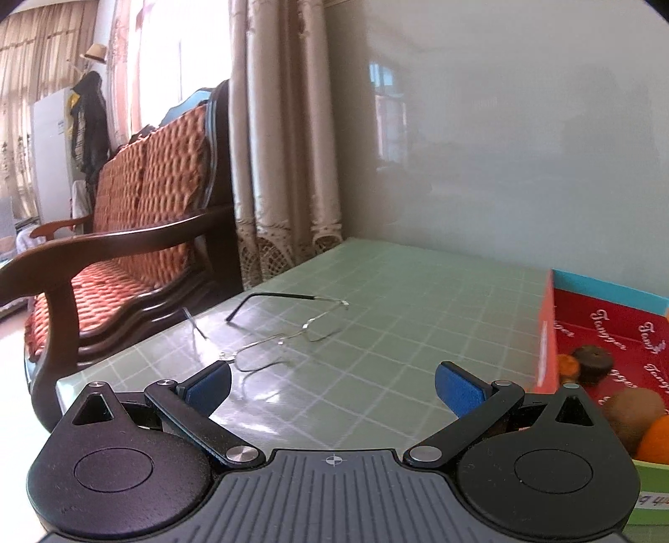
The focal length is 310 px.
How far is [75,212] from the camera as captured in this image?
5.069 ft

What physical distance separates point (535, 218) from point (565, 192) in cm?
7.1

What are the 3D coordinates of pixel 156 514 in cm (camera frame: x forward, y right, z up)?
(3.7, -3.1, -3.9)

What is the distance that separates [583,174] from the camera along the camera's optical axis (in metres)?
0.343

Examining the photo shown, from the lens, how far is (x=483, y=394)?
0.314 ft

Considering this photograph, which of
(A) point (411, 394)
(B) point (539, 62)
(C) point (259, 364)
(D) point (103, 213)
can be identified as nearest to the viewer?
(A) point (411, 394)

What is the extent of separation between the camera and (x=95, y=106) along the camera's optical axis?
1283 mm

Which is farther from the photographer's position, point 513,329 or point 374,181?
point 374,181

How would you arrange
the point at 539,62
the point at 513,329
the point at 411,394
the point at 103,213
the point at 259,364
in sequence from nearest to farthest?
the point at 411,394 < the point at 259,364 < the point at 513,329 < the point at 539,62 < the point at 103,213

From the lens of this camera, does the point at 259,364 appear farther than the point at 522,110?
No

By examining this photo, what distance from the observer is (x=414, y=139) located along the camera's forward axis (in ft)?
1.640

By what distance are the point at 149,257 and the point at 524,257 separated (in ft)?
3.200

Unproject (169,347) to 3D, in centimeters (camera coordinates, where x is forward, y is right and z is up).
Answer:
(27.6, -16.3, -5.8)

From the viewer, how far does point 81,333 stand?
47.1 centimetres

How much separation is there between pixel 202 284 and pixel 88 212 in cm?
172.9

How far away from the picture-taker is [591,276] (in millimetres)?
382

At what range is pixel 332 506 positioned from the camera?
4.6 centimetres

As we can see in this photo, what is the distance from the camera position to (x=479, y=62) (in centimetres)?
37.3

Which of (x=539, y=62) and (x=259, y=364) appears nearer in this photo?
(x=259, y=364)

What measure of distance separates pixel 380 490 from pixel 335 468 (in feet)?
0.036

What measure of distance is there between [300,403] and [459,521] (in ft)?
0.603

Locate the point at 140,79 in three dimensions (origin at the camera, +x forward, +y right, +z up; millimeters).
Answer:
(1214, -1093, 1182)

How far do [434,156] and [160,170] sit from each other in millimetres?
770
